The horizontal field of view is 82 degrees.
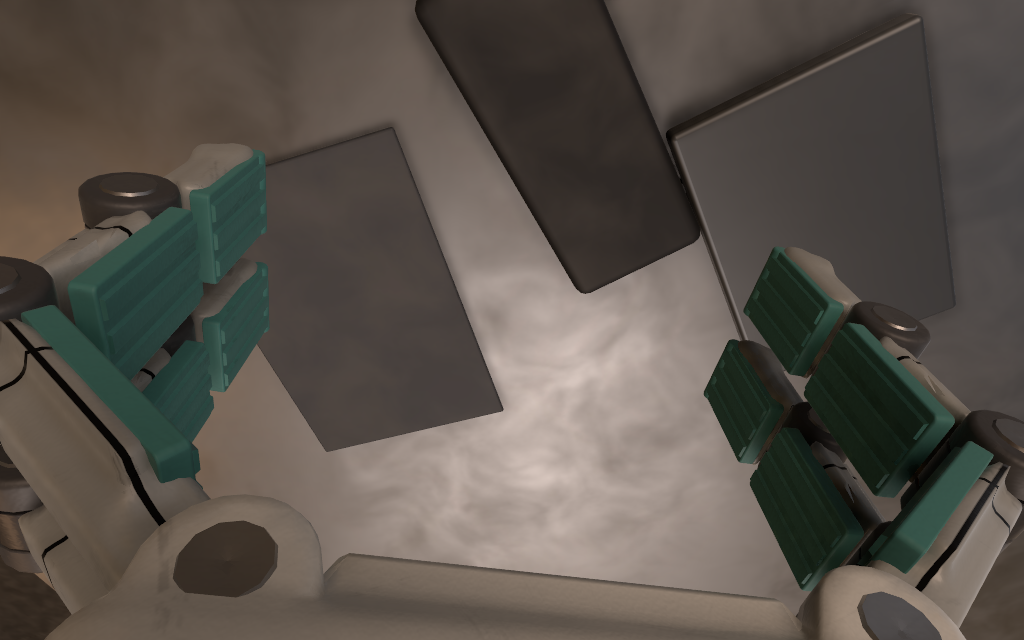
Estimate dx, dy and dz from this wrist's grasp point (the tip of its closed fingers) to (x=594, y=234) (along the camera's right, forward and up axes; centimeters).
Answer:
(4.0, 14.1, 3.4)

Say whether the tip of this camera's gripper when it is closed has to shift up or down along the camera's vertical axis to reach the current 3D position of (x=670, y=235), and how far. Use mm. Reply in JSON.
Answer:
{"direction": "up", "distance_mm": 34}

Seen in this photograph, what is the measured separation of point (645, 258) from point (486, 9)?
0.448 ft

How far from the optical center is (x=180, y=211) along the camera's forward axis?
9.9 centimetres

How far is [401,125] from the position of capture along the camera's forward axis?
0.27 m

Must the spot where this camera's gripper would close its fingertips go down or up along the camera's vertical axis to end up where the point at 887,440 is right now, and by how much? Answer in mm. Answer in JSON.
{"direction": "down", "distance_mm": 29}

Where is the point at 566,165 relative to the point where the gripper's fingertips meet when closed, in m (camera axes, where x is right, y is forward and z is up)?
(0.025, 0.122, 0.063)

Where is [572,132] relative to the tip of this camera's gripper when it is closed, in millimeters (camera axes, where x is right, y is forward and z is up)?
(27, 114, 76)

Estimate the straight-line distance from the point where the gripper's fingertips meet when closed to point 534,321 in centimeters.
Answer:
18.4

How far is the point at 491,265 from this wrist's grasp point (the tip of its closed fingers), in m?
0.17

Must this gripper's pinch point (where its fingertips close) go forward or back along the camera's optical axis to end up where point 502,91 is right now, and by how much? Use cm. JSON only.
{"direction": "forward", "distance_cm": 10.4}

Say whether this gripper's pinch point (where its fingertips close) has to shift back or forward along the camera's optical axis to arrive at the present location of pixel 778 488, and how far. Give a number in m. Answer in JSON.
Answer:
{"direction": "back", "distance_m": 0.021}

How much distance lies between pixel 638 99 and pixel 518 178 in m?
0.06

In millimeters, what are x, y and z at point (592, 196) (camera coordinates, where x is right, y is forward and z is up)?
(38, 279, 59)

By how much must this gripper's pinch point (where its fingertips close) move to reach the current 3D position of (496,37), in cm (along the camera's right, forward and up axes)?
(-0.7, 9.3, 10.8)

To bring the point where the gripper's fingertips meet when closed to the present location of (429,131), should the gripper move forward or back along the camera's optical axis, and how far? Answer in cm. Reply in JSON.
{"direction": "forward", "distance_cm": 12.6}

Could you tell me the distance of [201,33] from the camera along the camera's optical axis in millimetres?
250

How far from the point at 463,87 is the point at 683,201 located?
11.6 centimetres

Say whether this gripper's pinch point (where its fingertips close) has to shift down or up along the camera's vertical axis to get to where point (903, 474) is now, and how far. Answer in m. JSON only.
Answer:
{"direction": "down", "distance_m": 0.034}

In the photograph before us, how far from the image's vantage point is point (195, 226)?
0.10 meters
